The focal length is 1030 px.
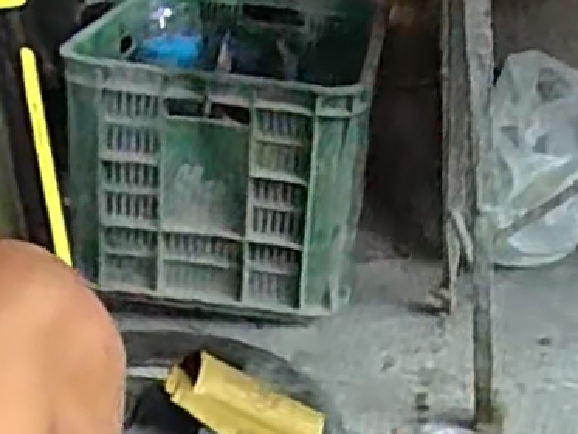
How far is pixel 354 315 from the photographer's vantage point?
129.2 cm

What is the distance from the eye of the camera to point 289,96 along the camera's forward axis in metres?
1.167

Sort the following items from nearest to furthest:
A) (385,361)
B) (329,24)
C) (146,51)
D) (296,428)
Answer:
(296,428) → (385,361) → (146,51) → (329,24)

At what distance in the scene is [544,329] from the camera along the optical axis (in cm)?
122.8

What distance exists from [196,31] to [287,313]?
399 millimetres

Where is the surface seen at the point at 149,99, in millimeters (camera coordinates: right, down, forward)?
(-164, -138, 1228)

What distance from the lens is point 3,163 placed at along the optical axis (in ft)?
4.940

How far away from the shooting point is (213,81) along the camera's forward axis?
1.179m

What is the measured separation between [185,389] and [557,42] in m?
0.669

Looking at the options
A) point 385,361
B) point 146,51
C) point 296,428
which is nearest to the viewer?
point 296,428

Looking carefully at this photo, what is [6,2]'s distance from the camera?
2.829ft

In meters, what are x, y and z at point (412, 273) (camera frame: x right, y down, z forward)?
(0.171, 0.078, 1.411)

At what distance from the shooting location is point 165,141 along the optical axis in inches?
49.00

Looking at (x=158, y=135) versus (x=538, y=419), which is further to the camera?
(x=158, y=135)

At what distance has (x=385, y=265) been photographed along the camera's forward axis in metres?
1.428

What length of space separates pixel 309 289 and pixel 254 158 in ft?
0.556

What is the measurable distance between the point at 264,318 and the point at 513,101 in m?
0.415

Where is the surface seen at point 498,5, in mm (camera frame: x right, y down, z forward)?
(263, -267, 1280)

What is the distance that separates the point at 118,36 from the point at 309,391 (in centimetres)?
59.5

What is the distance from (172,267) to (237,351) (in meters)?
0.162

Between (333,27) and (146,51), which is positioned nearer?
(146,51)

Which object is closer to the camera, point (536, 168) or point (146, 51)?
point (536, 168)

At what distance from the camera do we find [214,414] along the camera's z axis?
955mm
